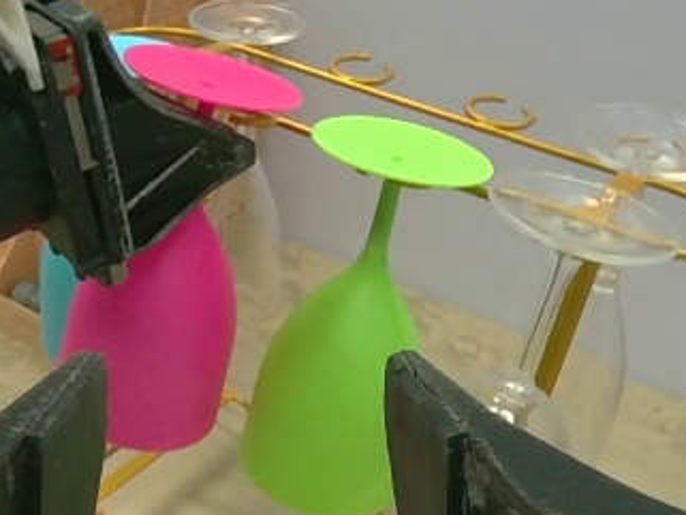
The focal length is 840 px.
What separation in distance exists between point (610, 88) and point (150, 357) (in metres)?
0.515

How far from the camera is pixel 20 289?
74.3 centimetres

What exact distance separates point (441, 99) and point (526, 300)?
0.212 metres

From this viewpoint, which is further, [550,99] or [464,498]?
[550,99]

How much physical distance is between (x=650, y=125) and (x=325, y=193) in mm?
514

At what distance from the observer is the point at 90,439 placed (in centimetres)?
13.0

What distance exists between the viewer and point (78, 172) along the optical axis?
0.272 meters

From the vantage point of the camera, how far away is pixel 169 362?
0.358m

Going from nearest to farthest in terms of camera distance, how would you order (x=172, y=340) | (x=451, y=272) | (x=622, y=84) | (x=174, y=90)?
(x=174, y=90) < (x=172, y=340) < (x=622, y=84) < (x=451, y=272)

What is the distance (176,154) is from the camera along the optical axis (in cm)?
32.6

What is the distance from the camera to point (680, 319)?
0.775 metres

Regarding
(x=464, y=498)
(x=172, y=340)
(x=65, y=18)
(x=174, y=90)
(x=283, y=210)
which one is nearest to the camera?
(x=464, y=498)

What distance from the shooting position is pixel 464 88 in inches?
30.94

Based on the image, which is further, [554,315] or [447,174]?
[554,315]

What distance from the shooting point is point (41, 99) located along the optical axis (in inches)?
9.93

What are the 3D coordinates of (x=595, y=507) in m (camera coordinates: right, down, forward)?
(0.024, 0.024, 0.082)

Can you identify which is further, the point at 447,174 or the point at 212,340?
the point at 212,340

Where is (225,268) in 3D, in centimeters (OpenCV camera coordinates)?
(-5.4, 0.5, 37.9)

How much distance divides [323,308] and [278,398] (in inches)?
1.83

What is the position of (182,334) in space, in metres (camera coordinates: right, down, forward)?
(-0.069, 0.033, 0.356)

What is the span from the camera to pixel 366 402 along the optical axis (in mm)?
362

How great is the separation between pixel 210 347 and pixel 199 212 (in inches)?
2.38
